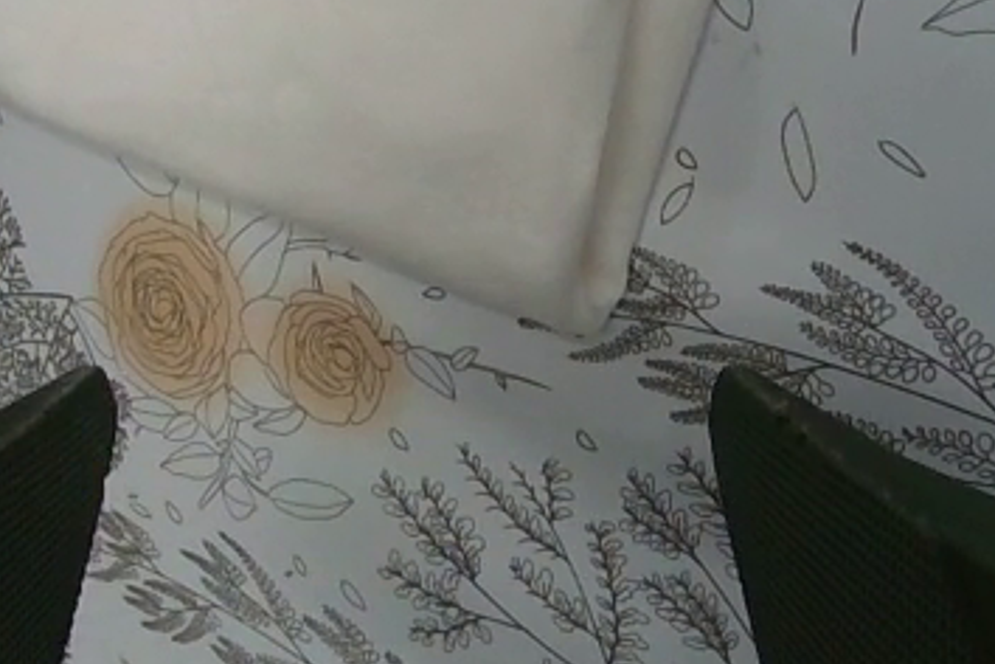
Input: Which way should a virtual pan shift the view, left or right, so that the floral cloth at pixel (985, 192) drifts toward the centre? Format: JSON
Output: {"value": "right"}
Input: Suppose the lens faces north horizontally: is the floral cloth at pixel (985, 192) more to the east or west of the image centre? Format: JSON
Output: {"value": "east"}
